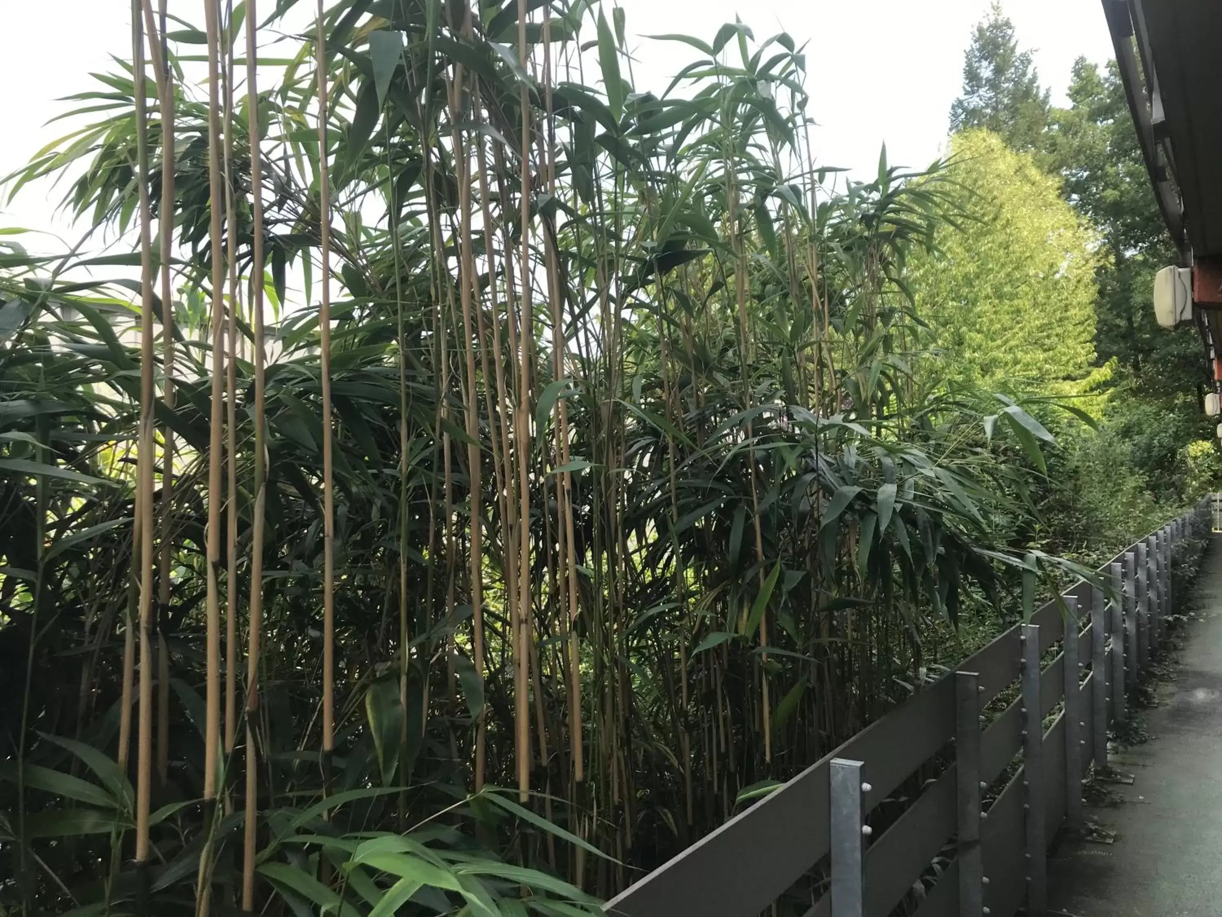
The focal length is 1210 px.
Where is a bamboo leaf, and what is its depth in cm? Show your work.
Location: (540, 822)
Endpoints: (483, 791), (617, 862)
Apparent span = sqrt((617 - 483)**2 + (862 - 791)**2) = 152 px
True span ~ 20.0 cm
Depth = focal length * true span / apparent span = 1210 * 20.0 / 152 = 159.2 cm
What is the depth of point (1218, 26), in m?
2.092
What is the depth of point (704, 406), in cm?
223.2
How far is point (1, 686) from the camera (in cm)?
166.0
